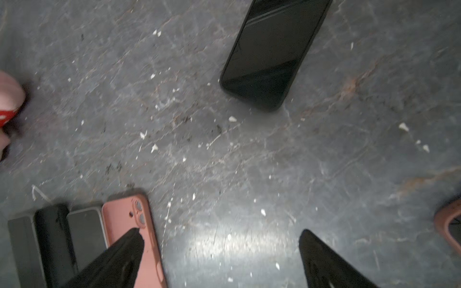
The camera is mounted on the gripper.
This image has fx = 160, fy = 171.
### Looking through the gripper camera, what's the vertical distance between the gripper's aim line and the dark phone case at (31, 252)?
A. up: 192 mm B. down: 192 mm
B

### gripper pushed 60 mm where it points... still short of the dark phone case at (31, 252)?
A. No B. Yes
B

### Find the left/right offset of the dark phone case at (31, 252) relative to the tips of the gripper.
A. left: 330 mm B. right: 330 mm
A

